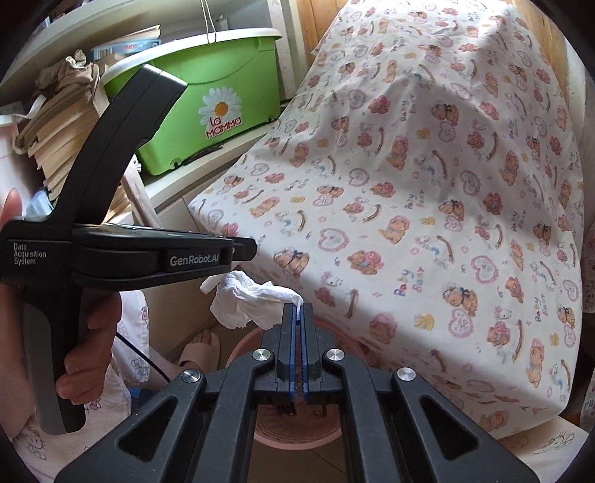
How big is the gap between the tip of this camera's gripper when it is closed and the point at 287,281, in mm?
102

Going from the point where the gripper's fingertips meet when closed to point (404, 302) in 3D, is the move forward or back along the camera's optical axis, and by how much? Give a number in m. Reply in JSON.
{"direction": "forward", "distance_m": 0.043}

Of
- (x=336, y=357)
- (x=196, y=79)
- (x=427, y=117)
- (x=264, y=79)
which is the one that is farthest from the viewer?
(x=264, y=79)

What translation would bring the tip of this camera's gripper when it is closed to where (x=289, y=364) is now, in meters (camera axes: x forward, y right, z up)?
(-0.055, -0.004, -0.004)

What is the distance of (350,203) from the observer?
0.915 feet

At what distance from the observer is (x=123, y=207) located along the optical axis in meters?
0.352

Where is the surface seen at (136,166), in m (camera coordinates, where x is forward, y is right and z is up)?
(0.351, -0.320, 0.167)

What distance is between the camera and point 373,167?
302 millimetres

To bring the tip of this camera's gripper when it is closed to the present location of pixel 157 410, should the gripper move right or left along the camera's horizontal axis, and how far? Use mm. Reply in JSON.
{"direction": "left", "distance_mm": 43}

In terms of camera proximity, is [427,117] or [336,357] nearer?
[336,357]

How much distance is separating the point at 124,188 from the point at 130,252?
0.378 metres

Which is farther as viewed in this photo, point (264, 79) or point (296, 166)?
point (264, 79)

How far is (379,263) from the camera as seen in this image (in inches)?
8.10

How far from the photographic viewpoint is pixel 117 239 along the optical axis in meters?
0.063

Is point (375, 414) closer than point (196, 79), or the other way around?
point (375, 414)

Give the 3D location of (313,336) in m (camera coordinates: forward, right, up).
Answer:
(0.089, 0.007, -0.035)

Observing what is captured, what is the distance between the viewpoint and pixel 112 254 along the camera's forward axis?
0.061m

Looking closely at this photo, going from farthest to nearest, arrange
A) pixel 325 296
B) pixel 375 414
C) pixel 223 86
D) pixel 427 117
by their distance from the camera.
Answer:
pixel 223 86, pixel 427 117, pixel 325 296, pixel 375 414

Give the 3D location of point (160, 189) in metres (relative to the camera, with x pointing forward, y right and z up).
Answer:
(0.377, -0.267, 0.119)

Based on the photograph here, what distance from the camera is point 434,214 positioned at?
0.796ft

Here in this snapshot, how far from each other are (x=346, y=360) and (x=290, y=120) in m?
0.459

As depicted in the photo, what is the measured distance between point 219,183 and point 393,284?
0.317 meters

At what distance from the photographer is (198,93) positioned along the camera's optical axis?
1.182ft

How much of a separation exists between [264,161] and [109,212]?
0.329 metres

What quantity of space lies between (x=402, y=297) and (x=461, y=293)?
6.0 centimetres

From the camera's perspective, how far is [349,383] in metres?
0.061

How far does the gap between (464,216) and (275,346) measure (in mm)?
273
